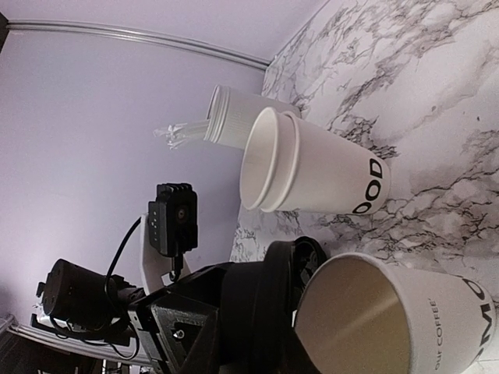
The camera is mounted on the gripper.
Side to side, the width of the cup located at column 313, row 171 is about 7cm.
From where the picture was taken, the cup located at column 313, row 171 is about 20cm away.
